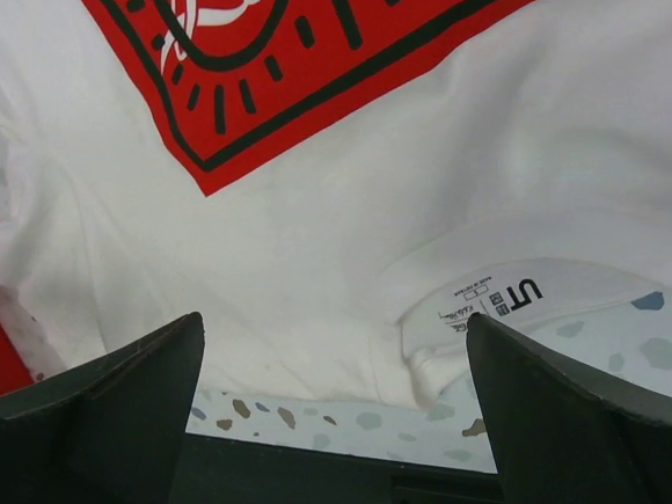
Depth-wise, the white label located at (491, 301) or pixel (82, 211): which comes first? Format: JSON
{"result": "white label located at (491, 301)"}
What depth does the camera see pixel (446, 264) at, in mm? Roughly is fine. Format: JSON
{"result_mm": 234}
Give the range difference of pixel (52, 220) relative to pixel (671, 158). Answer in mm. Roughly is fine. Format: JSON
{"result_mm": 160}
